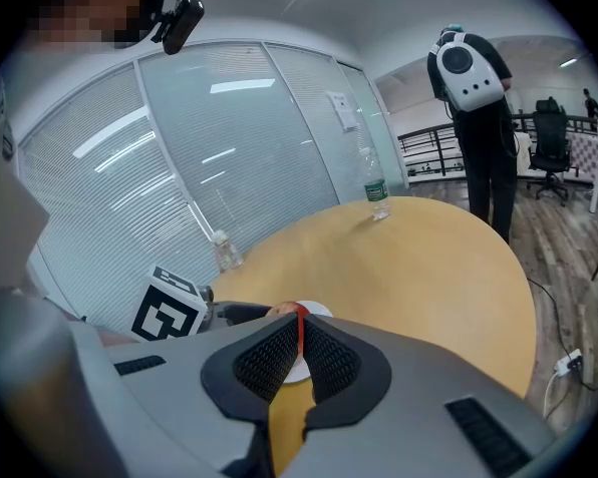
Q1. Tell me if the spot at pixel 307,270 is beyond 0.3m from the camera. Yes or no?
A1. yes

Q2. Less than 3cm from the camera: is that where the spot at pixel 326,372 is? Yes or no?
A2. no

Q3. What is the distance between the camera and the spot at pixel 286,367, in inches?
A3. It's 3.1in away.

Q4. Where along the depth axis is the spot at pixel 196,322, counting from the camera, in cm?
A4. 11.4cm.

